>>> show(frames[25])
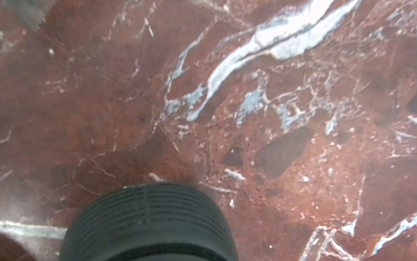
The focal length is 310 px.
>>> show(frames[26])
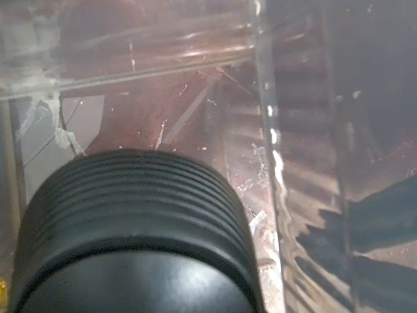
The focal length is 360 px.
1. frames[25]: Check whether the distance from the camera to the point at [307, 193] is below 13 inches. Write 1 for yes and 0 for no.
1
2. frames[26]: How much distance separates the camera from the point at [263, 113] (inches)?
7.4 inches from the camera.
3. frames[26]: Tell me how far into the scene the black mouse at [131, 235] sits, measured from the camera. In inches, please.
Approximately 2.7 inches.
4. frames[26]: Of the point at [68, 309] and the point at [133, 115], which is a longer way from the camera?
The point at [133, 115].
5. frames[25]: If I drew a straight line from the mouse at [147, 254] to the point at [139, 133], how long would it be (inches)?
Roughly 2.0 inches.
